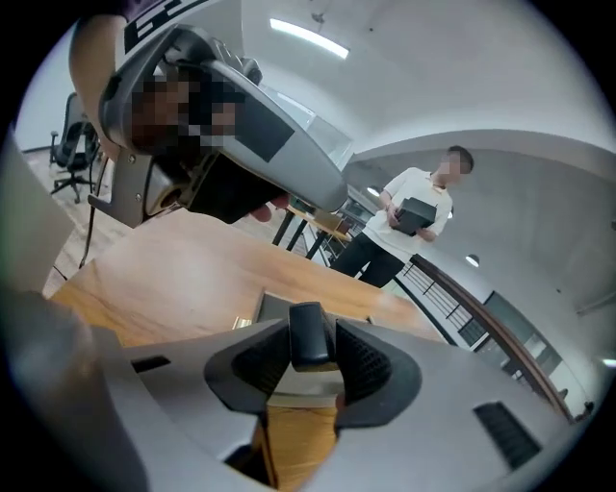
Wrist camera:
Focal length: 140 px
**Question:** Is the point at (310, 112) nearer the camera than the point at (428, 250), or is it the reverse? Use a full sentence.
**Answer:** Of the two, the point at (310, 112) and the point at (428, 250), the one nearest the camera is the point at (310, 112).

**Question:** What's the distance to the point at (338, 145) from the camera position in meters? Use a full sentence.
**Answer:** The distance between the lens and the point at (338, 145) is 3.06 metres.

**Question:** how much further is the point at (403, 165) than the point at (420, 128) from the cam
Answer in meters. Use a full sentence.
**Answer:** Measured from the camera, the point at (403, 165) sits behind the point at (420, 128) by 2.34 metres.

